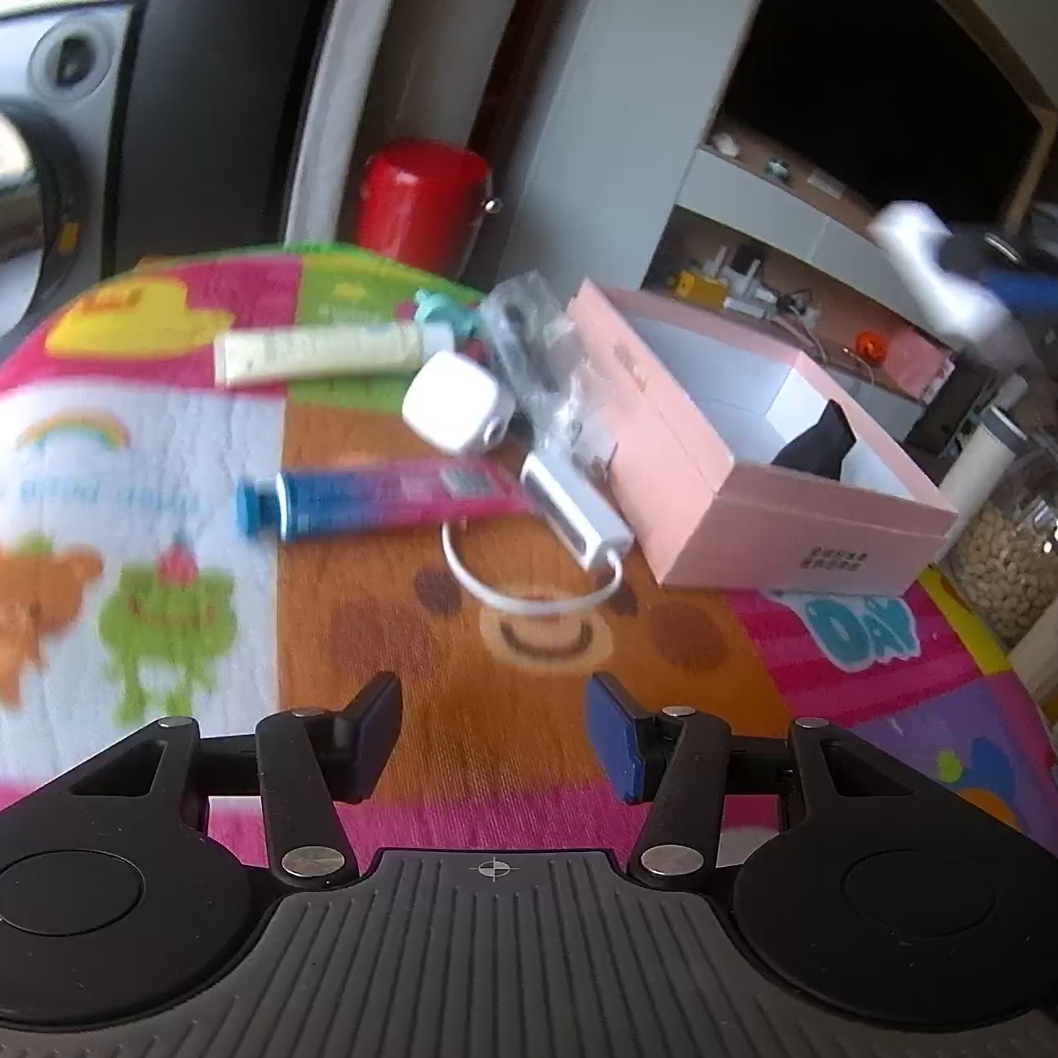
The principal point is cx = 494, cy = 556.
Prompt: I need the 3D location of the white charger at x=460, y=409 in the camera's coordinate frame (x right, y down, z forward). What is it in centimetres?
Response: (-1.4, -5.8, 27.1)

